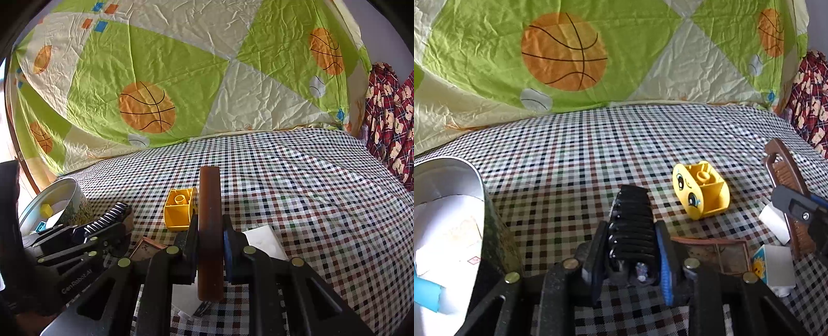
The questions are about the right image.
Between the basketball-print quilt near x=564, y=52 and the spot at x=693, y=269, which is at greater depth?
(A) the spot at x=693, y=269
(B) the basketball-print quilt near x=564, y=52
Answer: B
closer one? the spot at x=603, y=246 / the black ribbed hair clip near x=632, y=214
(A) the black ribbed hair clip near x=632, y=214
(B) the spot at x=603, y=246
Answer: B
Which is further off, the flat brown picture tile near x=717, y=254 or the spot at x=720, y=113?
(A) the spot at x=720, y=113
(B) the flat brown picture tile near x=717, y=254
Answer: A
